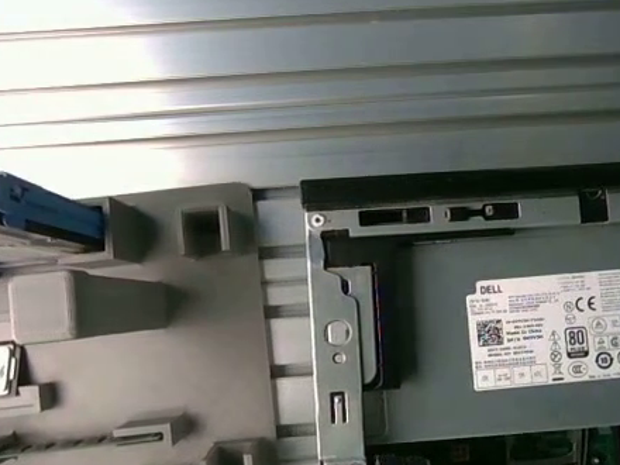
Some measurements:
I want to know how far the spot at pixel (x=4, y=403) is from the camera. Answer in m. 0.36 m
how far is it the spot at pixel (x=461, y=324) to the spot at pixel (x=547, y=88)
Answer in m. 0.24 m
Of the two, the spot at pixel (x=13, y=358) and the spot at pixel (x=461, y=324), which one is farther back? the spot at pixel (x=13, y=358)
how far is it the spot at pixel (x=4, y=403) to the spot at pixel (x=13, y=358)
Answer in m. 0.03 m
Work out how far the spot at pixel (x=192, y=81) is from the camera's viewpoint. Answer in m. 0.40 m
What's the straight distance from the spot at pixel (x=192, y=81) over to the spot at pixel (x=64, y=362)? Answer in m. 0.21 m
